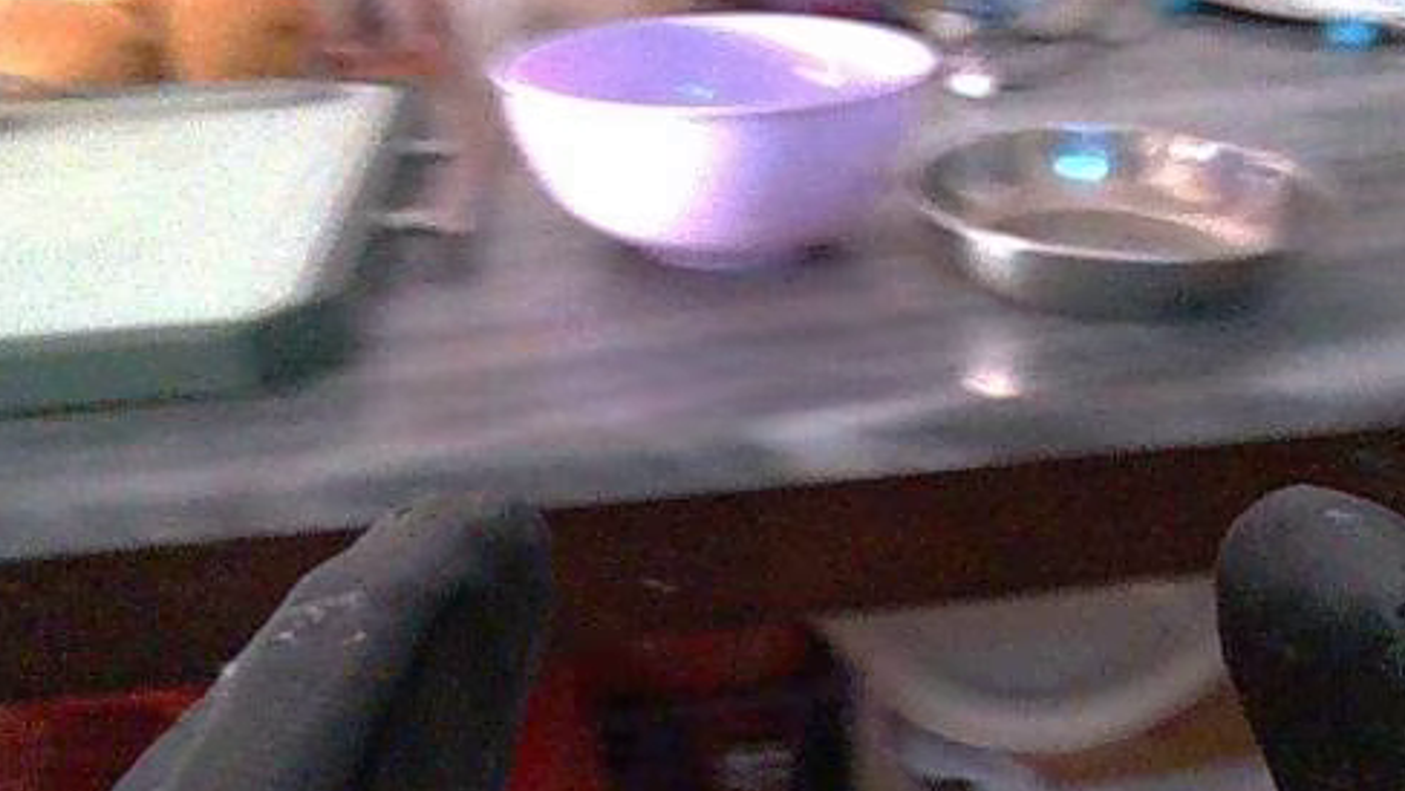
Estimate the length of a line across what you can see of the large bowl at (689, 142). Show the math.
Real size ≈ 12.0 cm
Edges: (518, 151), (916, 131)
Apparent size = √((916 − 518)² + (151 − 131)²) = 399 px
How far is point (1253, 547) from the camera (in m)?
0.096
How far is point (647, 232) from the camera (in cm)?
34.5
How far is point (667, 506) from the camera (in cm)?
28.4
